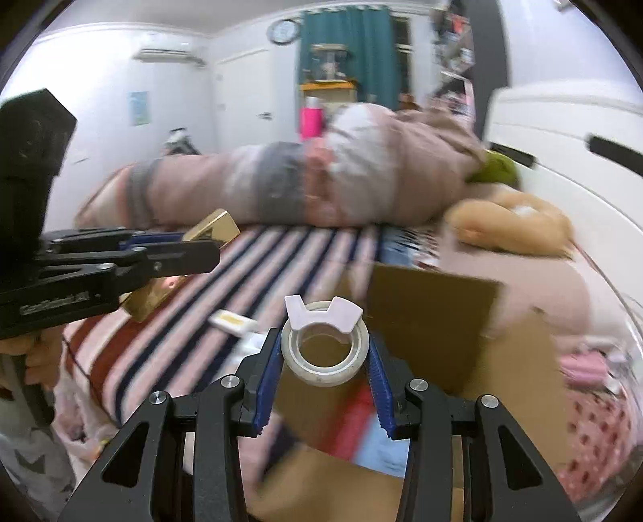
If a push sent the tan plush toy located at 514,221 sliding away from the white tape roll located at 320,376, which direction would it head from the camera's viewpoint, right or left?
right
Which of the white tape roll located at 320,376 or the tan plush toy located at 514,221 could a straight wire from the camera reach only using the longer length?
the tan plush toy
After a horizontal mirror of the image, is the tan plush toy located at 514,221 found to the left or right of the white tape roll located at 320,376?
left
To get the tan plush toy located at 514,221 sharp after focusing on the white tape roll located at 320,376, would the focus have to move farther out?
yes
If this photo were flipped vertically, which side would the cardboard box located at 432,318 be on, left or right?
right
